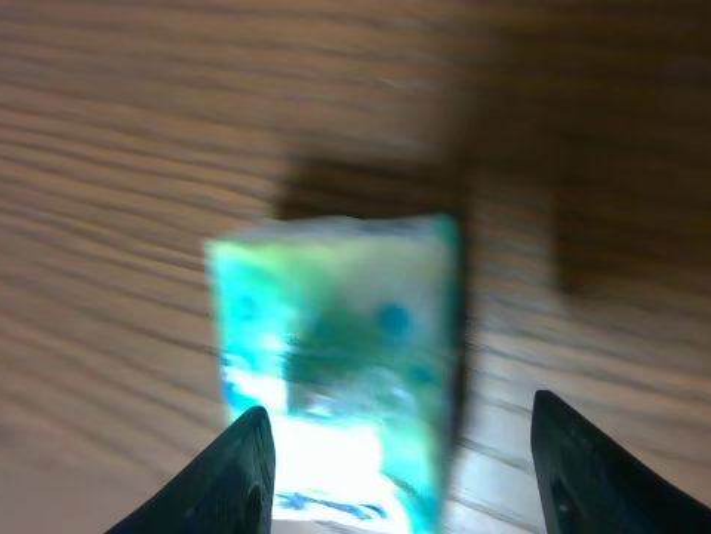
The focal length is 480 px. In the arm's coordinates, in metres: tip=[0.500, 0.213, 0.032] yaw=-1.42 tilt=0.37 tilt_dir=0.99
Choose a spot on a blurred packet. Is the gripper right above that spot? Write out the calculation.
Blurred packet: at (342, 356)
Going straight down, the gripper lands at: (399, 421)
Gap right in the image ≈ -0.012 m
Gap up in the image ≈ 0.014 m
Image right, in the arm's axes = (cos(yaw), sin(yaw)) = (cos(-1.42), sin(-1.42)) = (0.150, -0.989)
Image up, in the arm's axes = (-sin(yaw), cos(yaw)) = (0.989, 0.150)
Move = gap right * image right + gap up * image up = -0.012 * (0.150, -0.989) + 0.014 * (0.989, 0.150) = (0.012, 0.014) m
New position = tip + move = (0.500, 0.213) + (0.012, 0.014) = (0.512, 0.227) m
Distance to move = sqrt(0.012^2 + 0.014^2) = 0.018 m
Lined up (within 0.02 m)? 0.018 < 0.02, so yes
